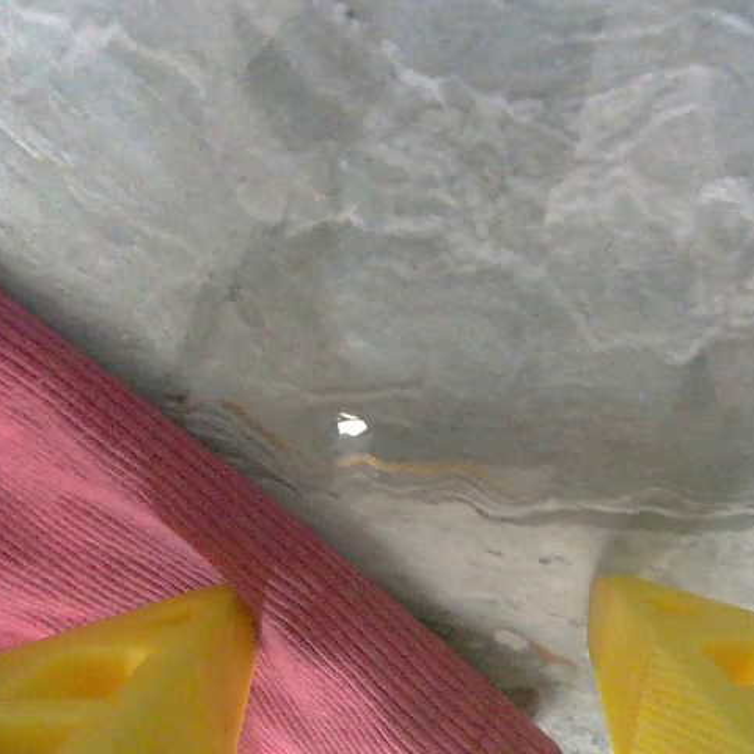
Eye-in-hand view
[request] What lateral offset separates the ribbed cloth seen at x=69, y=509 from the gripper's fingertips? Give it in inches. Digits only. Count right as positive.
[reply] -1.9
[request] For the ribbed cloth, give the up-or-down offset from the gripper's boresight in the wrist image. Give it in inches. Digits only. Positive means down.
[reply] -0.8
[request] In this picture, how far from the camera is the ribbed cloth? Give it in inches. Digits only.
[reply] 3.3
